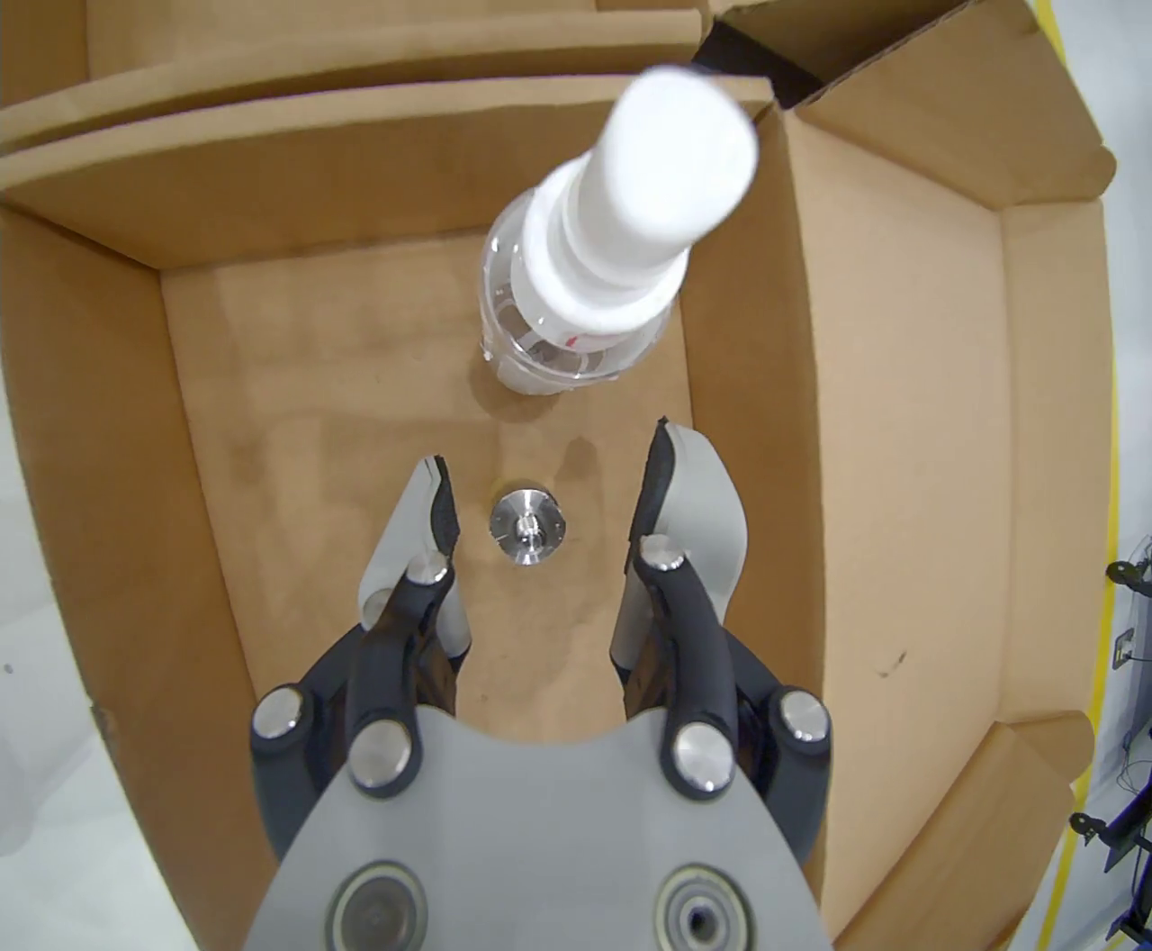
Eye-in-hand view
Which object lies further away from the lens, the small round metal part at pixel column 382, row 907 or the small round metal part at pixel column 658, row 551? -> small round metal part at pixel column 658, row 551
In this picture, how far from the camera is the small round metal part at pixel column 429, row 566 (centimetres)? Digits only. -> 8.9
